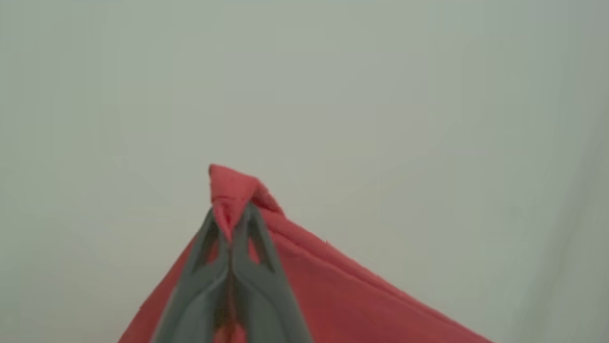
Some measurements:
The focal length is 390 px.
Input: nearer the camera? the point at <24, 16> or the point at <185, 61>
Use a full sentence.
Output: Comparing the point at <24, 16> and the point at <185, 61>, the smaller distance from the camera belongs to the point at <24, 16>.
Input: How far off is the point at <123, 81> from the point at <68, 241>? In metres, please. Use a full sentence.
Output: Taking depth into account, the point at <68, 241> and the point at <123, 81> are 0.140 metres apart.
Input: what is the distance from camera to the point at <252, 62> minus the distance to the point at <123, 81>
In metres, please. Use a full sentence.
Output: Subtracting the depth of the point at <123, 81> from that of the point at <252, 62> gives 0.080 metres.
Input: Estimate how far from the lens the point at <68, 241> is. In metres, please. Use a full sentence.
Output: The point at <68, 241> appears at a camera distance of 0.207 metres.
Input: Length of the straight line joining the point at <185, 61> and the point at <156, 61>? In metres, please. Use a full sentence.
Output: The vector from the point at <185, 61> to the point at <156, 61> has a length of 0.026 metres.
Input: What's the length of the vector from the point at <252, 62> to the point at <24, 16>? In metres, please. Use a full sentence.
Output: The point at <24, 16> lies at a distance from the point at <252, 62> of about 0.193 metres.
